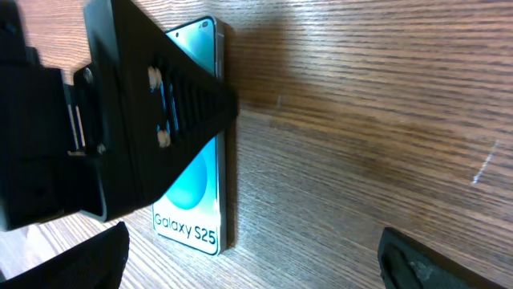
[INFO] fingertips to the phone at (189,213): 3.5 in
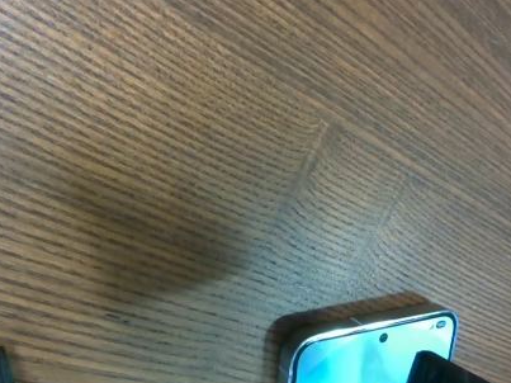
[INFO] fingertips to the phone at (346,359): 2.2 in
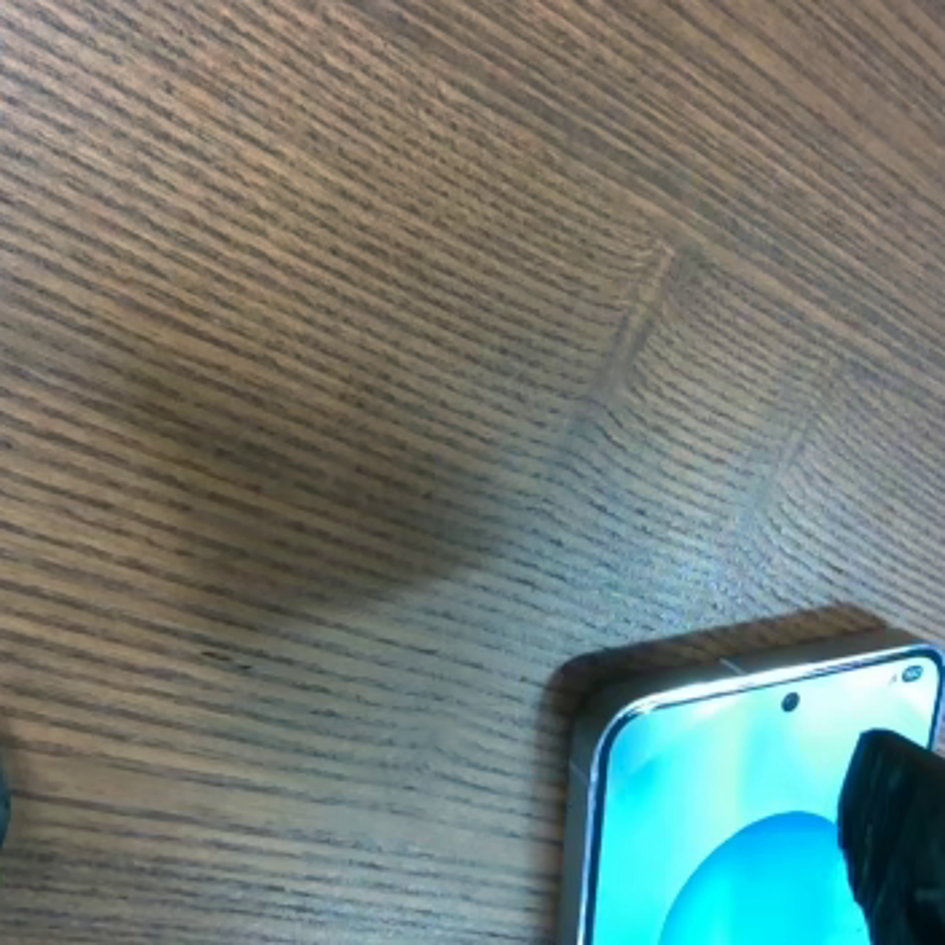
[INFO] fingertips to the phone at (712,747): 2.2 in
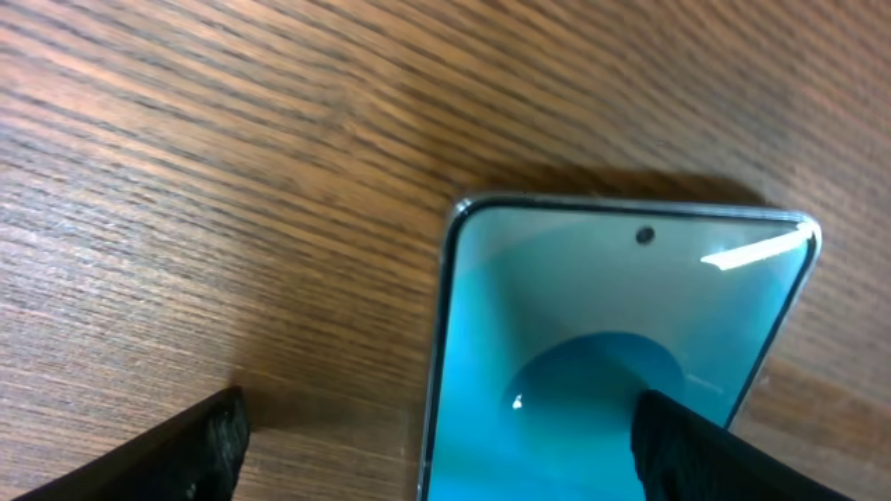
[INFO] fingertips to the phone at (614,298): 1.7 in
